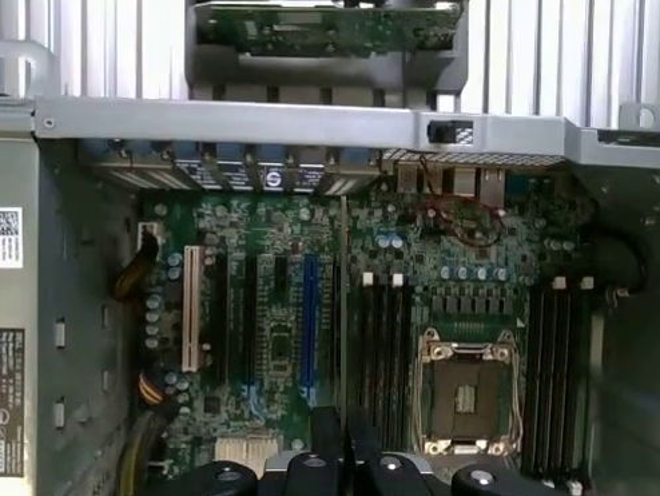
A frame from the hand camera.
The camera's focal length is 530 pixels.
How far away from the viewer does point (298,47) sit? Estimated at 358 mm.
Which lies at a shorter distance from the camera: point (262,218) or point (6,199)? It's point (6,199).
What's the distance from my viewpoint to point (3,100)? It's 213 mm away.
Report the depth value at point (158,90). About 382 mm.
